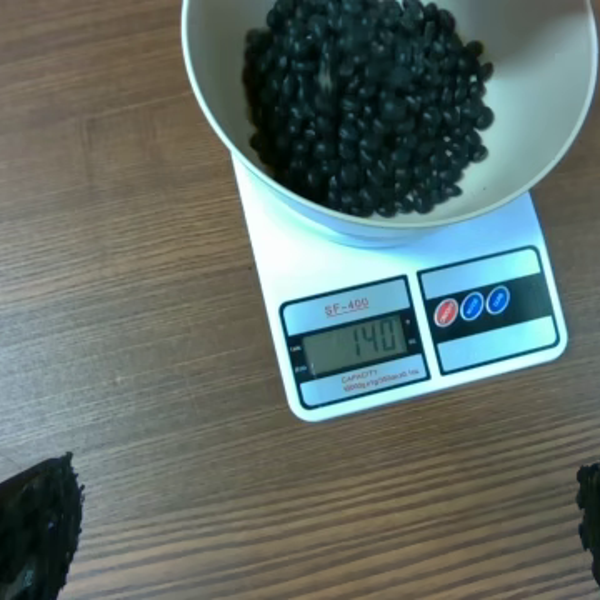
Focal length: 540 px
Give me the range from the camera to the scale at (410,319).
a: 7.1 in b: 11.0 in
b

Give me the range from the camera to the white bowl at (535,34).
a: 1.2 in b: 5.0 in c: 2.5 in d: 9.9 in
d

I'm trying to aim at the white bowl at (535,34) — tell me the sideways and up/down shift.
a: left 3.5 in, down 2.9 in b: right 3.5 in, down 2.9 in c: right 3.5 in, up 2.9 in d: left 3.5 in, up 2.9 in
c

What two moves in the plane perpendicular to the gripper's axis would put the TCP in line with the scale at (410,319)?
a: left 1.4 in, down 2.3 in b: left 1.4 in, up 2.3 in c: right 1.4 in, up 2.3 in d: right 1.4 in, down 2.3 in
d

